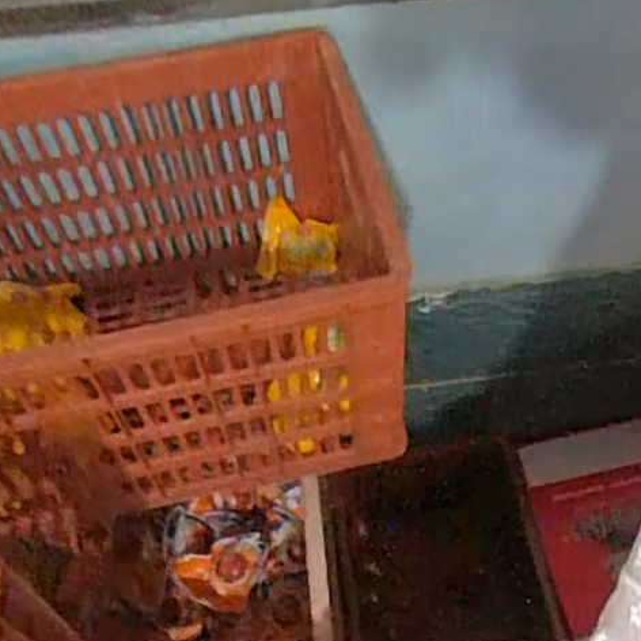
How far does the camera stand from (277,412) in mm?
673

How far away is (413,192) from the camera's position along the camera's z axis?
0.928 meters

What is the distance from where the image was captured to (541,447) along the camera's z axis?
1.318 metres

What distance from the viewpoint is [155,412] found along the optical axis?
2.099 feet

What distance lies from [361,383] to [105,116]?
0.344 meters

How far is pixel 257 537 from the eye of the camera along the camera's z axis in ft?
2.592

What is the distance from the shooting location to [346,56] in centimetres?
79.0

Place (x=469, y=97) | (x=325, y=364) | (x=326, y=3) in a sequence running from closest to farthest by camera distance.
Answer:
(x=325, y=364) → (x=326, y=3) → (x=469, y=97)

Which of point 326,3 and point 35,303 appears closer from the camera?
point 326,3

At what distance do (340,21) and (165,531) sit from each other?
0.520m

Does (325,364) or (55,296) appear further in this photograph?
(55,296)

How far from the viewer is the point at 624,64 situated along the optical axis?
0.815 m

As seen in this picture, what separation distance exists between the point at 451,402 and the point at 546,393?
0.501ft

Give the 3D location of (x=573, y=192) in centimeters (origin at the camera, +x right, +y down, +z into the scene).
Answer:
(28.9, -14.1, 93.2)

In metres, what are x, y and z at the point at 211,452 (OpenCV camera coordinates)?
(-0.093, 0.117, 0.700)

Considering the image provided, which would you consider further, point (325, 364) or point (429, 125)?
point (429, 125)

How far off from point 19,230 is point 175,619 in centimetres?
43.3

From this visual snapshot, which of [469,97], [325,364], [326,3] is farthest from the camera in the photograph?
[469,97]

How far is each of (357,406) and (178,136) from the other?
0.313 meters

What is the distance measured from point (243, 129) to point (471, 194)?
0.274 metres

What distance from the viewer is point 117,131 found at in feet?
2.614

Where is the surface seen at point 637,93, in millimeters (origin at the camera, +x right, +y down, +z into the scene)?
(322, -224, 839)

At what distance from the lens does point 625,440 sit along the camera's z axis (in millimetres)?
1299
